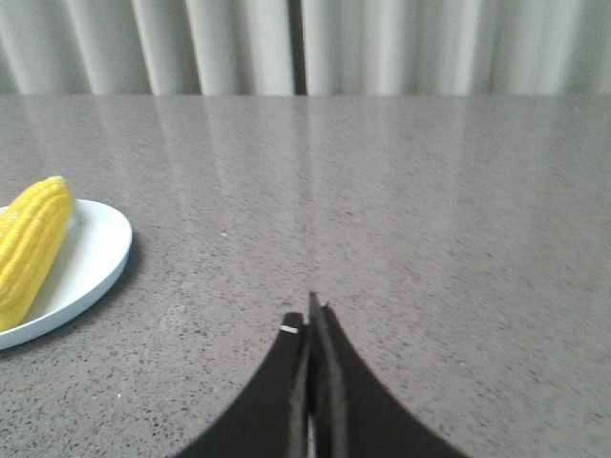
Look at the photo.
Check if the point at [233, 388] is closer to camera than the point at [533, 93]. yes
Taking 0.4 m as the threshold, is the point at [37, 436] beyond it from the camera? no
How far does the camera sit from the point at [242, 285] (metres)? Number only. 0.354
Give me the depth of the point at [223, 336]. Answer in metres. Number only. 0.310
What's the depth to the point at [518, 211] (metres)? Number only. 0.432
